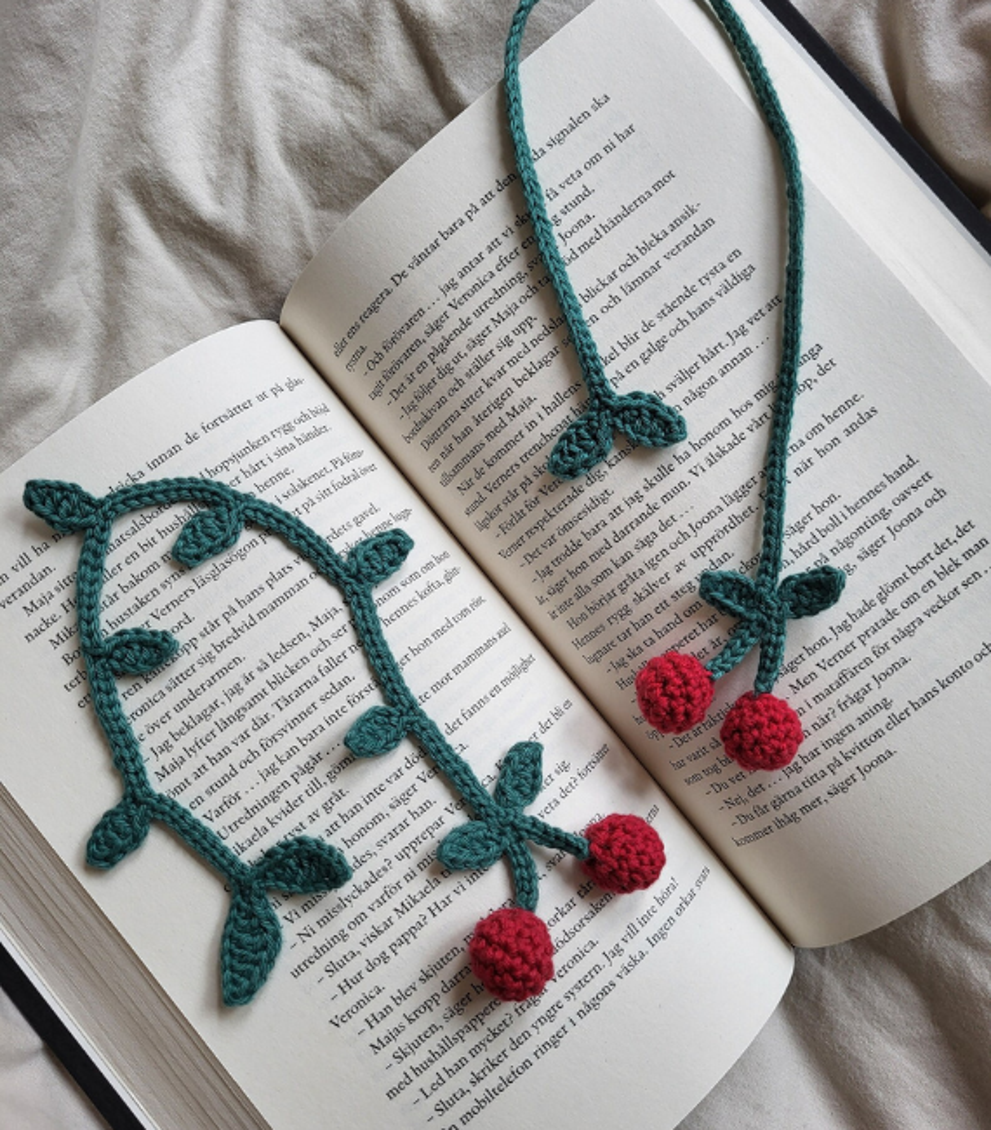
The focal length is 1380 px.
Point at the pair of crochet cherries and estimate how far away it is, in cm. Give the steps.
Location: (743, 724)
Opposite edges: (638, 675), (797, 748)
Span in the image = sqrt((797 - 638)**2 + (748 - 675)**2) = 175 px
Real span ~ 4.5 cm
Depth = focal length * real span / span in the image = 1380 * 4.5 / 175 = 35.5 cm
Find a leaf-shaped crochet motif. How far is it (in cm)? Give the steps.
Location: (247, 944)
Opposite edges: (239, 1003), (256, 885)
Span in the image = sqrt((256 - 239)**2 + (1003 - 885)**2) = 119 px
Real span ~ 3.1 cm
Depth = focal length * real span / span in the image = 1380 * 3.1 / 119 = 35.9 cm
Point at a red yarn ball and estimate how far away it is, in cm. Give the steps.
Location: (512, 955)
Opposite edges: (499, 911), (525, 998)
Span in the image = sqrt((525 - 499)**2 + (998 - 911)**2) = 91 px
Real span ~ 2.3 cm
Depth = focal length * real span / span in the image = 1380 * 2.3 / 91 = 34.9 cm
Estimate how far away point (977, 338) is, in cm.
37.3
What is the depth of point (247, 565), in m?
0.37
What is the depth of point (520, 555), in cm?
38.5
